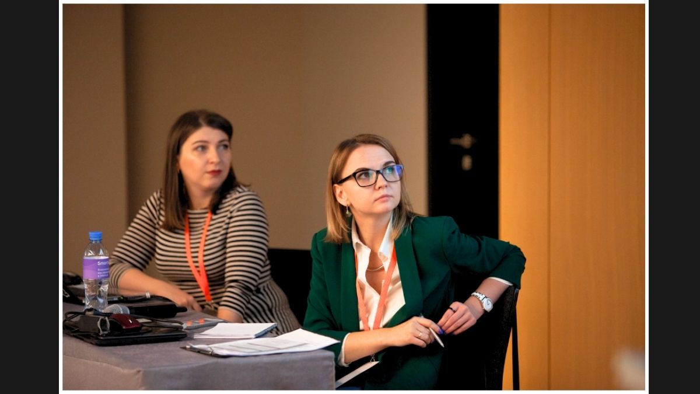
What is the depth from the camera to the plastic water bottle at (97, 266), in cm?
523.8
